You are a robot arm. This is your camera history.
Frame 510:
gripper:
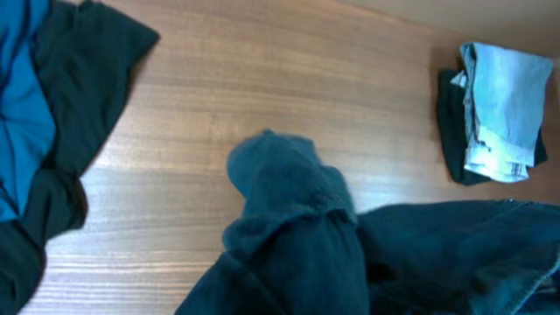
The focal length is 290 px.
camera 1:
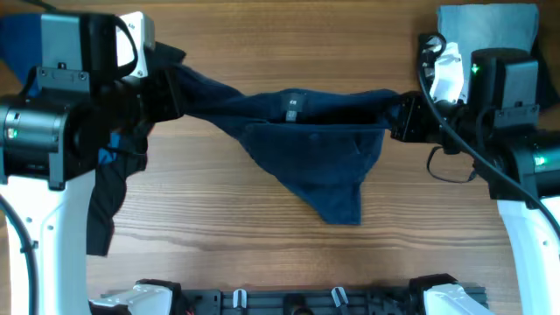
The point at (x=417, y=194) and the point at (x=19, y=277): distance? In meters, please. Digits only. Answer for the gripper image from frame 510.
0.656
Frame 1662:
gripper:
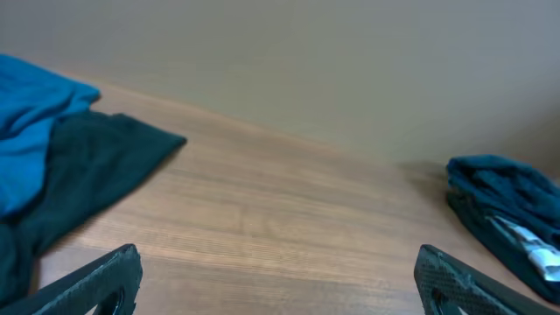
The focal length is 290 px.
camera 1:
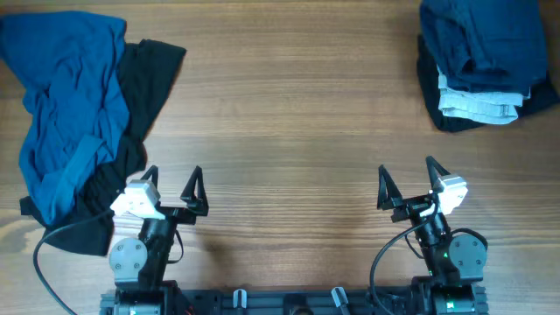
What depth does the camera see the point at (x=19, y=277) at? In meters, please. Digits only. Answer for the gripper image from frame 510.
0.349
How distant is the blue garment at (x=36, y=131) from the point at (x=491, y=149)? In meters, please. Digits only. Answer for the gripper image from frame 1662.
0.962
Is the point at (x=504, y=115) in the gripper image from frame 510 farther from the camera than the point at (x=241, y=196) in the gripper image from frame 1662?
yep
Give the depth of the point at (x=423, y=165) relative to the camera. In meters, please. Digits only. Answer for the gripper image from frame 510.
0.603
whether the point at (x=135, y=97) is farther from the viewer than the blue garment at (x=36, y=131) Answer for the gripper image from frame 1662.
yep
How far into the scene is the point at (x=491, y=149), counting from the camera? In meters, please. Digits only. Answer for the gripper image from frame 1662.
0.765
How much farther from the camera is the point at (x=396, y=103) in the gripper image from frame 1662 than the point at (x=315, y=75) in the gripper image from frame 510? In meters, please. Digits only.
0.099
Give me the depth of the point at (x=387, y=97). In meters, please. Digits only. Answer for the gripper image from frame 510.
0.602
